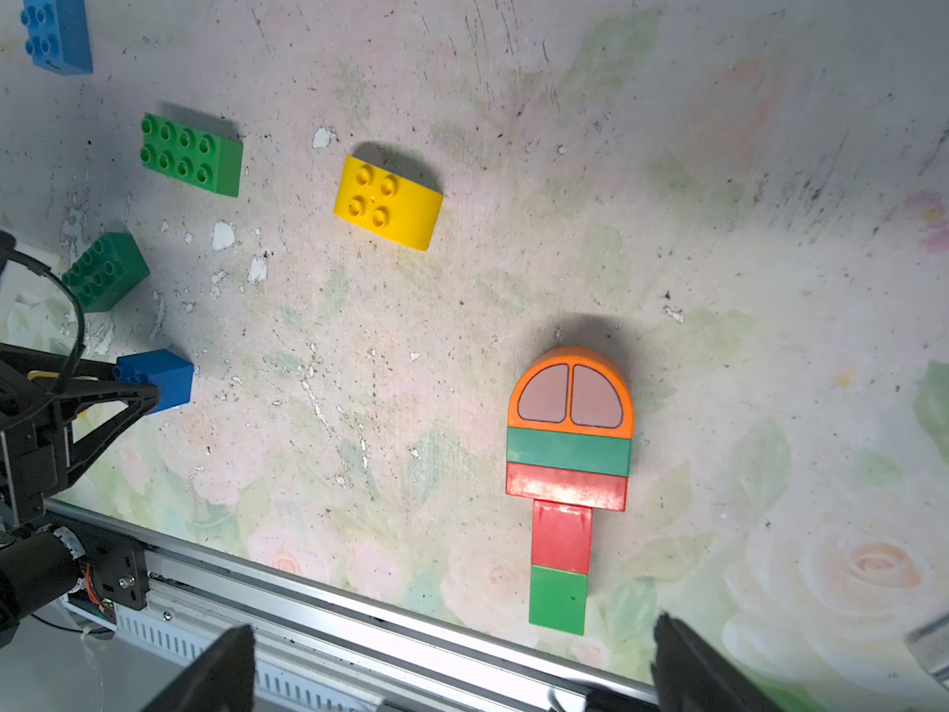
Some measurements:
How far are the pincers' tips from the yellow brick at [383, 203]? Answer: 22 centimeters from the fingertips.
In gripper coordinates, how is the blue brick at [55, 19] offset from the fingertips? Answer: 27 centimeters to the left, 17 centimeters up and 31 centimeters forward in the hand's frame.
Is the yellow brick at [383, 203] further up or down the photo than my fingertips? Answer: In the photo, the yellow brick at [383, 203] appears further up.
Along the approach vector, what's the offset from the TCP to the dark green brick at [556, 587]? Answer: Roughly 12 centimeters.
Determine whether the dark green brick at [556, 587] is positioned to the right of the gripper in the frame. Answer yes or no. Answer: Yes.
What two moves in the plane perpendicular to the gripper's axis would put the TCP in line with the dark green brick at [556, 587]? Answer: To center the dark green brick at [556, 587] on the tool axis, the gripper moves 6 centimeters to the right and 12 centimeters down.
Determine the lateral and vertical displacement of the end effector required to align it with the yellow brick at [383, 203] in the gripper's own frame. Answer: To line the gripper up with the yellow brick at [383, 203] in its own frame, it should move 4 centimeters to the left and 7 centimeters up.
